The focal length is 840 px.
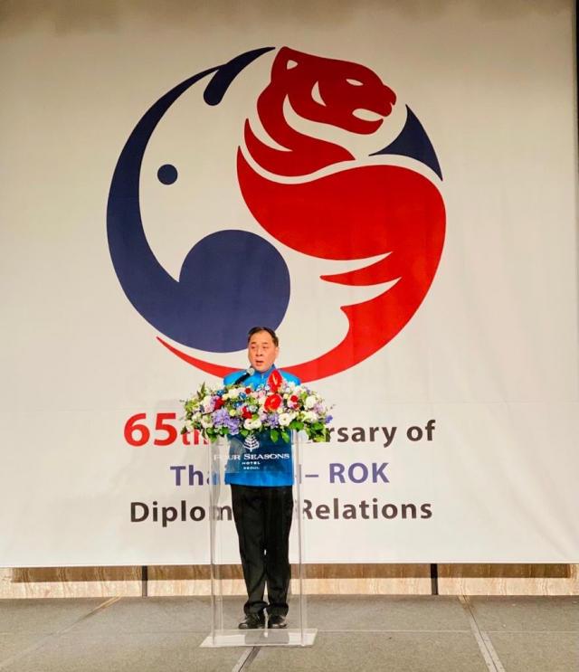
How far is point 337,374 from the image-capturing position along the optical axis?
513 cm

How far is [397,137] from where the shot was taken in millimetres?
5266

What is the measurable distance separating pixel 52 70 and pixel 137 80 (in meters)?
0.58

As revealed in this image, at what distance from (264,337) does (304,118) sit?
168 centimetres

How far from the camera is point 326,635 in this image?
13.7ft

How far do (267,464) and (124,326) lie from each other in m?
1.65

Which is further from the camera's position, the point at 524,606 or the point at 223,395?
the point at 524,606

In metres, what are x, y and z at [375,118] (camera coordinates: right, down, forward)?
(0.55, -1.38, 5.30)

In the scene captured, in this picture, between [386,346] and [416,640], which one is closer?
[416,640]

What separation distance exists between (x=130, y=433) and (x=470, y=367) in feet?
7.01

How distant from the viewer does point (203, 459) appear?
515cm

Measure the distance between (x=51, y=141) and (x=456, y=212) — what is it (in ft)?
8.71

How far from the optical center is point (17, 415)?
5277 mm

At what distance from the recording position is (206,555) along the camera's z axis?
16.7 ft

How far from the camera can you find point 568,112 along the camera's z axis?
521 cm

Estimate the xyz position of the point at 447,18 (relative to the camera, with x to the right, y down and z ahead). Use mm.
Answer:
(1003, -2017, 5309)

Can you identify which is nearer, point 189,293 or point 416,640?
point 416,640

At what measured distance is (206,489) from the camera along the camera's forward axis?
16.8ft

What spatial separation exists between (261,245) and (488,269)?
1414 millimetres

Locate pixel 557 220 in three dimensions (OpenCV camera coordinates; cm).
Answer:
(164, -71, 512)

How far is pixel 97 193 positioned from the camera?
5.40 metres
